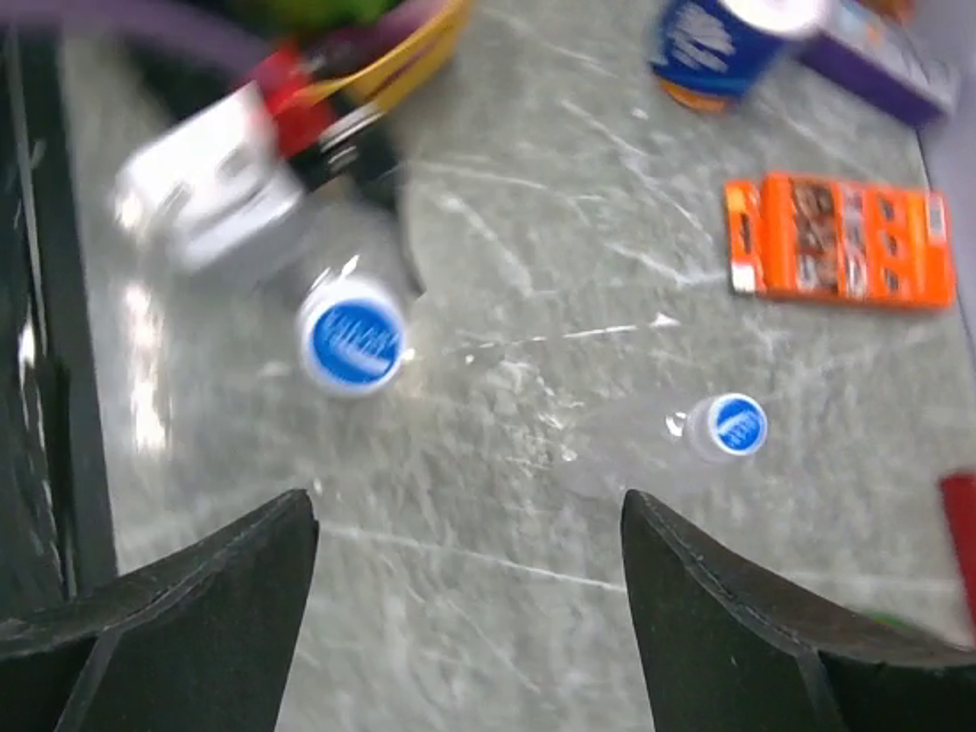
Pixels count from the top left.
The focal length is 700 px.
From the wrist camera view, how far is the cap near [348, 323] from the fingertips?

Roughly 7.2cm.

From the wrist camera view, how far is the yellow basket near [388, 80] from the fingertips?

Roughly 39.4cm.

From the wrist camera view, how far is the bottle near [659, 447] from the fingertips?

Roughly 41.6cm.

